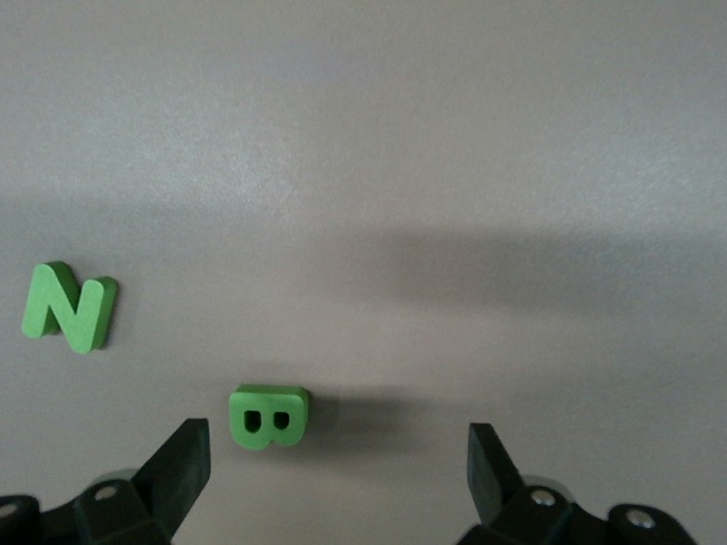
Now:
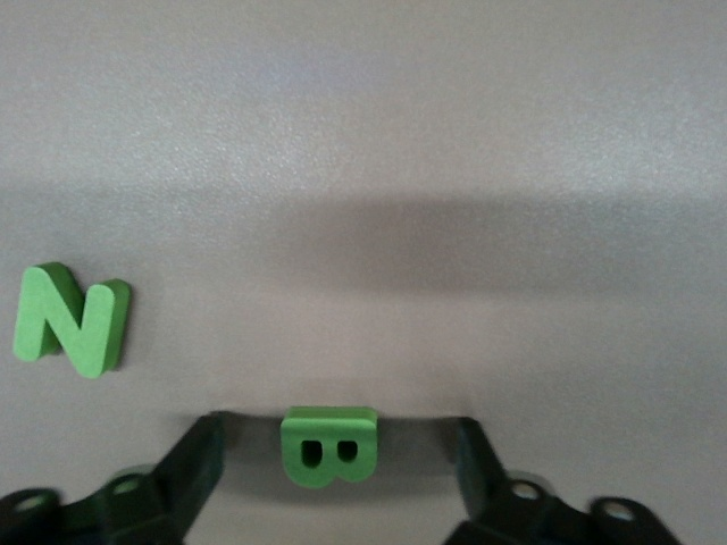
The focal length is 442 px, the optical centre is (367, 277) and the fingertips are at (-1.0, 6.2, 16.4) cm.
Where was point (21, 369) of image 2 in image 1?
[26, 345]
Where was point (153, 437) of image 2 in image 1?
[130, 405]
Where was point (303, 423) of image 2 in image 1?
[247, 396]
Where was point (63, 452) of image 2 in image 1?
[55, 415]
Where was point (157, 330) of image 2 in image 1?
[136, 318]
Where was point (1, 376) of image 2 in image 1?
[10, 350]
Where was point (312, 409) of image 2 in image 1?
[257, 386]
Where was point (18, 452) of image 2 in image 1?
[19, 414]
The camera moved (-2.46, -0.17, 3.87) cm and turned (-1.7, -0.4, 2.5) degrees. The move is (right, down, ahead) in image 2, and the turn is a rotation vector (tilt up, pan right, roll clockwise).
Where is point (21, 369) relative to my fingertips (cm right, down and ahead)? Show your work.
In image 1: (26, 345)
Lens distortion: small
With the camera's turn undone = (26, 345) rotated by (1.7, 0.4, -2.5) degrees = (35, 346)
Shift in y = 346 - 369 = -23 px
Pixels from centre = 346 - 277 = 69 px
Depth = (focal length * move down - pixels from centre * move ahead) / shift = (442 * (-0.17) - 69 * 3.87) / (-23) = (-75.14 - 267.03) / (-23) = -342.17 / (-23) = 14.9 cm
Right of the camera ≈ -11.8 cm
Down from the camera ≈ 3.2 cm
From the fingertips = (right, down, depth) - fingertips = (-11.8, 3.2, 14.9) - (-1.0, 6.2, 16.4) = (-10.8, -3.0, -1.5) cm
If I closed now, would that point be between the fingertips? no
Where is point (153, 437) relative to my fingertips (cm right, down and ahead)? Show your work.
In image 1: (130, 405)
Lens distortion: small
With the camera's turn undone = (130, 405) rotated by (1.7, 0.4, -2.5) degrees = (141, 400)
Shift in y = 400 - 437 = -37 px
Pixels from centre = 400 - 277 = 123 px
Depth = (focal length * move down - pixels from centre * move ahead) / shift = (442 * (-0.17) - 123 * 3.87) / (-37) = (-75.14 - 476.01) / (-37) = -551.15 / (-37) = 14.9 cm
Right of the camera = (x - centre x) * depth / focal length = (153 - 367) * 14.9 / 442 = -7.2 cm
Down from the camera = (y - centre y) * depth / focal length = (437 - 277) * 14.9 / 442 = 5.4 cm
From the fingertips = (right, down, depth) - fingertips = (-7.2, 5.4, 14.9) - (-1.0, 6.2, 16.4) = (-6.2, -0.8, -1.5) cm
If I closed now, would that point be between the fingertips? no
